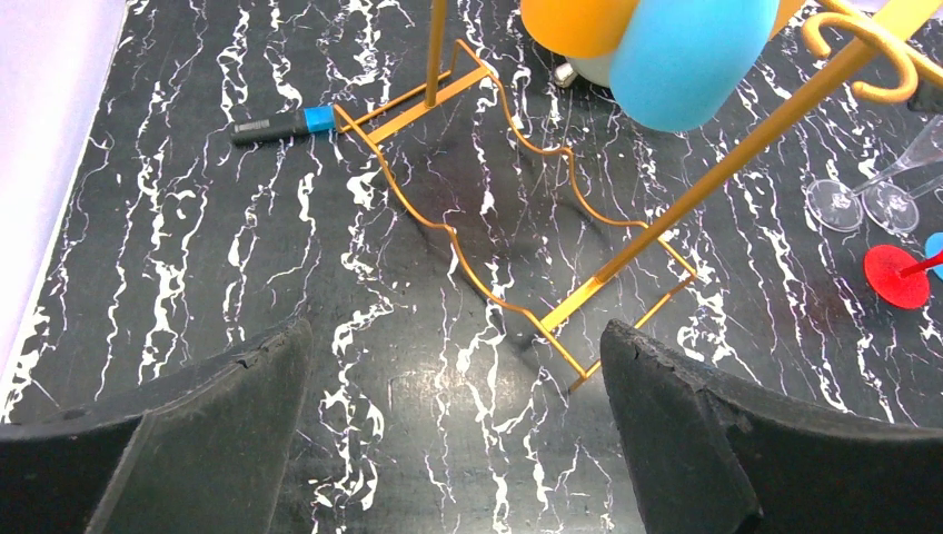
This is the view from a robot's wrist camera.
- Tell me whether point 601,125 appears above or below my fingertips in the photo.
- above
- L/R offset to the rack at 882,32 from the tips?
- right: 12.9 cm
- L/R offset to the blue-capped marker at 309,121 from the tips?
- left: 14.9 cm
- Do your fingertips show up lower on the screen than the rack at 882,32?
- yes
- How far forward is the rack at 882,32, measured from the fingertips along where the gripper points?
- 6.5 cm
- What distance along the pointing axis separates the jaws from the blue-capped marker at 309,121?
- 33.5 cm
